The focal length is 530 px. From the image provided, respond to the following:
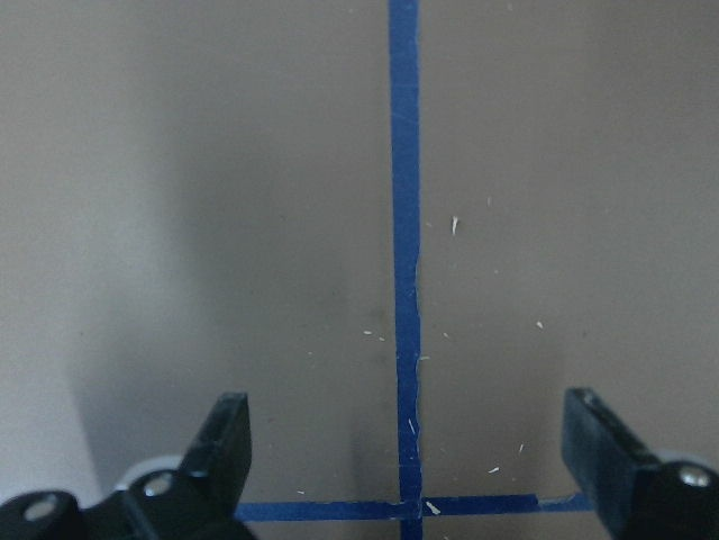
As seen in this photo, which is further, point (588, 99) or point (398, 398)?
point (398, 398)

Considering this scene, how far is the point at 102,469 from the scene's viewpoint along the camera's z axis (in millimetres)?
225

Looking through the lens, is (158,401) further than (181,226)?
Yes

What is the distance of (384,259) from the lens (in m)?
0.197

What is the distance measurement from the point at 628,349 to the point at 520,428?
53 millimetres

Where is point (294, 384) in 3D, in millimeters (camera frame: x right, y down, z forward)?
(-30, 47, 212)

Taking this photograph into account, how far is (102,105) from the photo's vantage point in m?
0.183

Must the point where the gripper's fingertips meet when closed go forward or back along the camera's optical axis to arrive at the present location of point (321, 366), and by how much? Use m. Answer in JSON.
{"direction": "forward", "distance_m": 0.051}

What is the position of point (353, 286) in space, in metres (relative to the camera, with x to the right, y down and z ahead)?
(-0.006, 0.007, 0.200)

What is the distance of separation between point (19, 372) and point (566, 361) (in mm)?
221

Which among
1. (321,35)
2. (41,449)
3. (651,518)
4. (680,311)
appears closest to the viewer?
(651,518)

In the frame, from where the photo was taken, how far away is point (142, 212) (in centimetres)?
19.4

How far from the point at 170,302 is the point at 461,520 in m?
0.154

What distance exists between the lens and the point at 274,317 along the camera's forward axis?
20.5cm

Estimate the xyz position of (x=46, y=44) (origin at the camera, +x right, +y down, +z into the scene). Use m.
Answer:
(-0.110, -0.076, 0.178)

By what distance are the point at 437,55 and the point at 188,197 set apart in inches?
3.99

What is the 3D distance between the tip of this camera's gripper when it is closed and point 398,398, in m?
0.056

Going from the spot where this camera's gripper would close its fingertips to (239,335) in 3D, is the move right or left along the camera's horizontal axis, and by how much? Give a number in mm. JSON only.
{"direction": "left", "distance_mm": 62}

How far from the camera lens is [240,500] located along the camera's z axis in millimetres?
228

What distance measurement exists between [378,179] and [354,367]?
0.246 ft

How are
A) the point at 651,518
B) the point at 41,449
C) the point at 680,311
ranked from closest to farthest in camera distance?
the point at 651,518 < the point at 680,311 < the point at 41,449

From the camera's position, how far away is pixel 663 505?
0.087 m

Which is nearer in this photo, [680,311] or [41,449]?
[680,311]

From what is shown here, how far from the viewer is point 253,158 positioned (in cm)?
18.8

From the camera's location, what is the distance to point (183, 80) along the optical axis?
18.1cm

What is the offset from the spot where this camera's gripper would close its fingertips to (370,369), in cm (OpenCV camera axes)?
(-1.1, 0.2, 5.1)

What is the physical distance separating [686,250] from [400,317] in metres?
0.109
